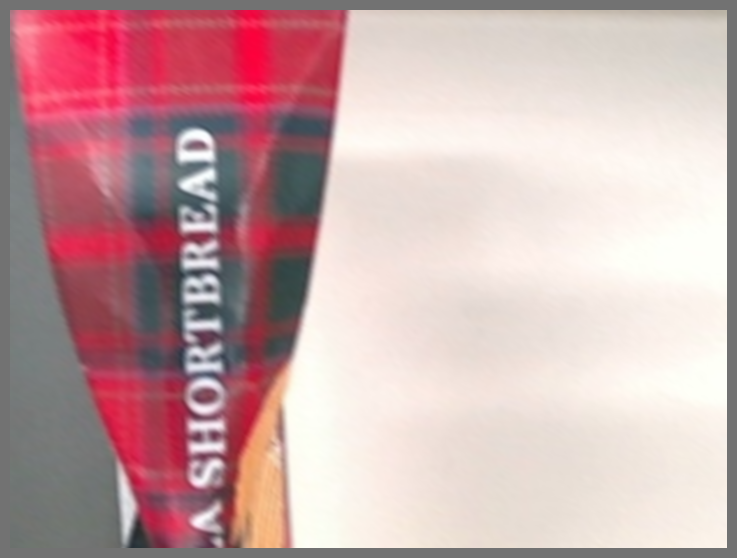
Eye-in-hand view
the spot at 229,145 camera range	0.105 meters
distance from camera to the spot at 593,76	0.403 meters
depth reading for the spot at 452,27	0.389 meters
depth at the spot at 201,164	0.104 meters
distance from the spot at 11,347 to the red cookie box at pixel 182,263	0.298 meters
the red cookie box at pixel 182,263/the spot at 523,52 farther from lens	the spot at 523,52
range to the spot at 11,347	0.371 meters
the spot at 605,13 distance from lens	0.401 meters
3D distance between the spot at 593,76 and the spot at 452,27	0.066 meters
